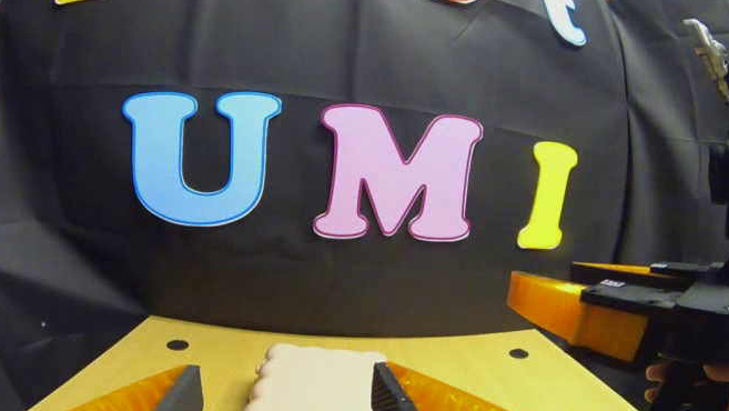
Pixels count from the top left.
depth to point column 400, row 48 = 31.9 inches
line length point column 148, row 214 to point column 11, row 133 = 20.4 inches
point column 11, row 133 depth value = 23.1 inches
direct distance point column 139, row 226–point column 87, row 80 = 18.4 inches
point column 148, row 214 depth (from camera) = 29.7 inches
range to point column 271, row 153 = 31.2 inches
